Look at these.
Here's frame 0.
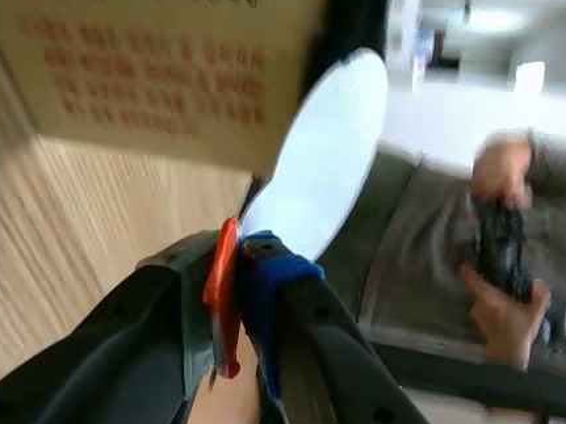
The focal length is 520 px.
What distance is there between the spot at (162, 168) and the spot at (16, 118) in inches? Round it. It comes to 5 inches.
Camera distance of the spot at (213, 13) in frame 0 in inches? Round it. Depth: 5 inches.
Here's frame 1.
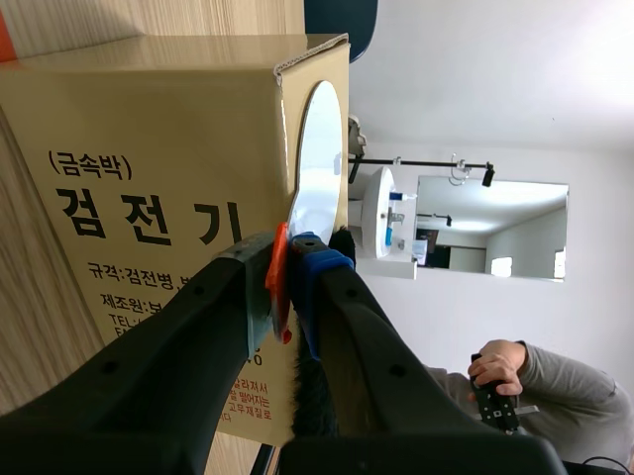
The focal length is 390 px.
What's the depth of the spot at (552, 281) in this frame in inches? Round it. Close to 86 inches.
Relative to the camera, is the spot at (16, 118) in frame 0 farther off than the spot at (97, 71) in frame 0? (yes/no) yes
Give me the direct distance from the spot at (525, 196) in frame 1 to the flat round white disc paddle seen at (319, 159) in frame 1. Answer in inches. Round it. approx 101 inches
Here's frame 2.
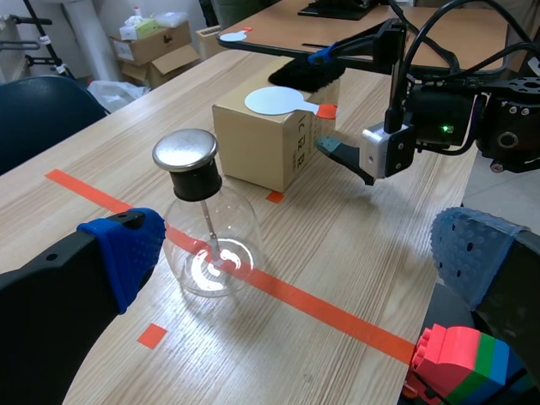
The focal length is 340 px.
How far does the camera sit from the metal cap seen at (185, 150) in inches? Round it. It's about 10 inches away.
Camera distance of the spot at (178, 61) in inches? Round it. Looks like 83 inches.
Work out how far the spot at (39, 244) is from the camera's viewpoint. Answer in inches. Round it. It's roughly 15 inches from the lens.
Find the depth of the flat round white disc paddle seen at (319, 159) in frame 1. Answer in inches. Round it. I'd say 6 inches.
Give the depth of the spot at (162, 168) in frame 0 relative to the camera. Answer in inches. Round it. The spot at (162, 168) in frame 0 sits about 12 inches away.
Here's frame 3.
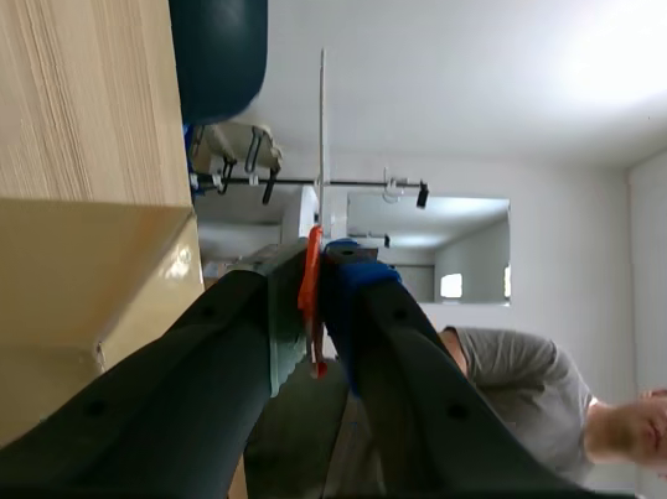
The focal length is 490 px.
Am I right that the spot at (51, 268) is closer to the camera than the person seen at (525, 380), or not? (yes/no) yes
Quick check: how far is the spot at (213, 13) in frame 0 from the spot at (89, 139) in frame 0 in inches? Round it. Best guess: 3 inches.
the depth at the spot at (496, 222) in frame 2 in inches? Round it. Roughly 3 inches.
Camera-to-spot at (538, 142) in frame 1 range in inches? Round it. Close to 86 inches.
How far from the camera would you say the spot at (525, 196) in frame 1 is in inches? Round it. Roughly 94 inches from the viewpoint.
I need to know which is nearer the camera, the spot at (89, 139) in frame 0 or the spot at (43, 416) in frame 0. The closer one is the spot at (43, 416) in frame 0.
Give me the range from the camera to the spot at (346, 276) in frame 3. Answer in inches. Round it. I'd say 4 inches.
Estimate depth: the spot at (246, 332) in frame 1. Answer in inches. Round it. The camera is 4 inches from the spot at (246, 332) in frame 1.
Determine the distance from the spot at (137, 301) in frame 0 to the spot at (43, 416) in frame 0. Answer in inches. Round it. Best guess: 1 inch.
